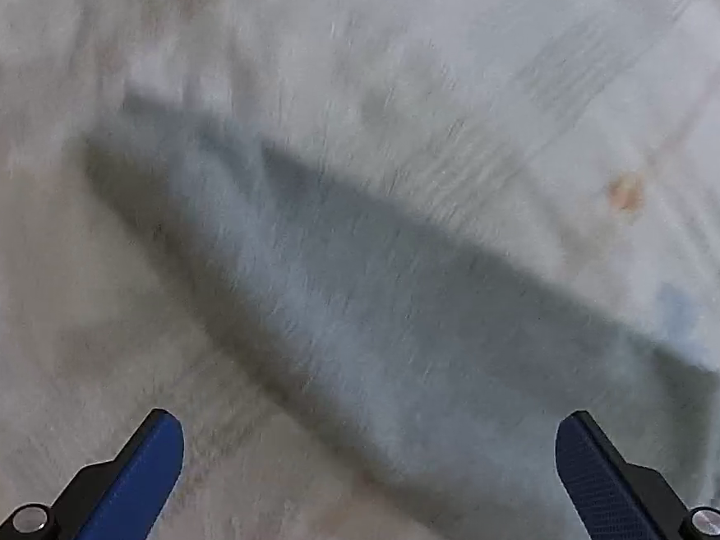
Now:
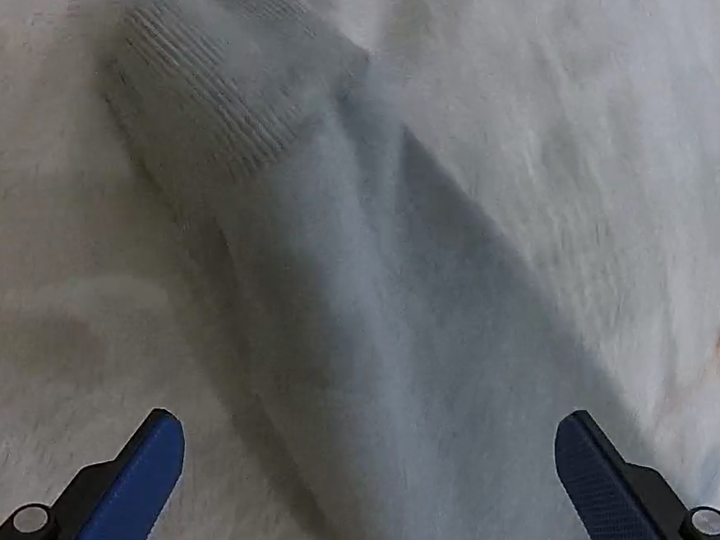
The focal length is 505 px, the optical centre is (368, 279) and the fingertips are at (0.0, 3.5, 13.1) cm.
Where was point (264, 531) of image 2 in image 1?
[250, 409]
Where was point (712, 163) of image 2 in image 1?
[536, 64]
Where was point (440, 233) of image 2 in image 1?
[299, 196]
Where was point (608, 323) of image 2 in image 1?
[465, 211]
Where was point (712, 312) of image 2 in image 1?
[590, 175]
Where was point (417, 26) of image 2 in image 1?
[251, 78]
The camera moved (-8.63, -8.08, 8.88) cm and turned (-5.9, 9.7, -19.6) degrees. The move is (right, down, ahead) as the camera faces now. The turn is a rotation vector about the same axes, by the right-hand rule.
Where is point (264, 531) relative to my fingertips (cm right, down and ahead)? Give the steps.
Match in image 1: (250, 409)
Lens distortion: too large to triangulate
Depth ≈ 16.6 cm
Right of the camera ≈ -3.8 cm
Down from the camera ≈ 9.2 cm
Offset = (right, down, depth) - fingertips = (-3.8, 9.2, 16.6) - (0.0, 3.5, 13.1) = (-3.8, 5.7, 3.5) cm
Between the fingers? no
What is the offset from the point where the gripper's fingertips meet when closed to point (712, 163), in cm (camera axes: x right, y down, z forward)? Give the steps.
Match in image 1: (536, 64)
Lens distortion: too large to triangulate
Depth ≈ 24.4 cm
Right of the camera ≈ 20.5 cm
Down from the camera ≈ -6.9 cm
Offset = (right, down, depth) - fingertips = (20.5, -6.9, 24.4) - (0.0, 3.5, 13.1) = (20.5, -10.4, 11.3) cm
Between the fingers? no
